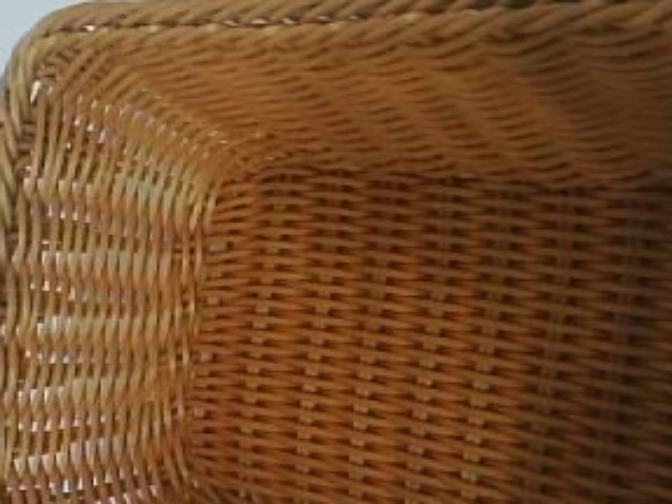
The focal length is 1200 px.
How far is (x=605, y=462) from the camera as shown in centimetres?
32.1

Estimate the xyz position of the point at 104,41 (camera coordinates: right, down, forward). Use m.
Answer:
(-0.068, -0.062, 0.355)

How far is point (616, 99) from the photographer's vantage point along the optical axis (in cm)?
27.5

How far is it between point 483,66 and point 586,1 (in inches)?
1.45

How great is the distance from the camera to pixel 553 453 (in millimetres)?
332

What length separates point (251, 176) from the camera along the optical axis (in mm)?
417

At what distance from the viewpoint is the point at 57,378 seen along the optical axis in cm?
38.0

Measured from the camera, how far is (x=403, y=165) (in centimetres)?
36.7

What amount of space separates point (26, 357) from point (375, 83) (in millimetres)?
146

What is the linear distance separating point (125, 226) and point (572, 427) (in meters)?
0.163

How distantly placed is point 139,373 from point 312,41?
6.14 inches

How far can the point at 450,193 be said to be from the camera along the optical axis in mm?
364

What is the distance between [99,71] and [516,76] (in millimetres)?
147

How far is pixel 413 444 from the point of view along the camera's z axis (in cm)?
36.0

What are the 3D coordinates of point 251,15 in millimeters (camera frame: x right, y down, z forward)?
(-21, -61, 308)

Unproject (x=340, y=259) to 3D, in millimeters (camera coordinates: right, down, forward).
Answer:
(2, 2, 388)

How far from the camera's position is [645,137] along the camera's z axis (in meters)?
0.293

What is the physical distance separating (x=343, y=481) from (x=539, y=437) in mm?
71
